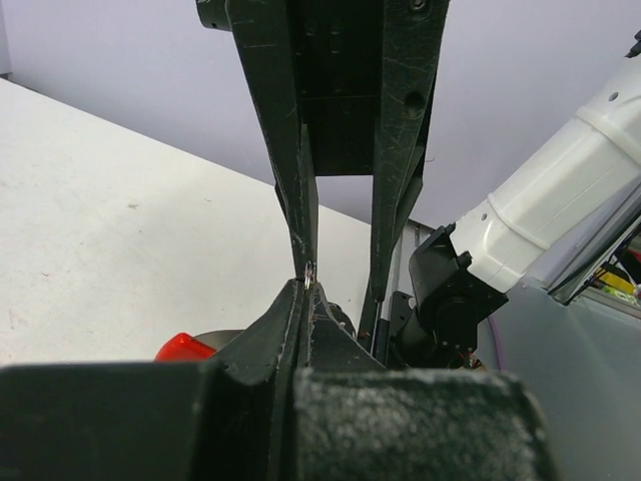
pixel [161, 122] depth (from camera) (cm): 68.2
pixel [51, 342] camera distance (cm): 32.8
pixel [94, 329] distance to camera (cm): 35.0
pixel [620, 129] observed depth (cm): 25.9
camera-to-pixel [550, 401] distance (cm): 45.6
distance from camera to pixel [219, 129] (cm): 66.5
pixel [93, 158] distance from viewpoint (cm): 55.3
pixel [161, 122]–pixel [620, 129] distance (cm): 64.9
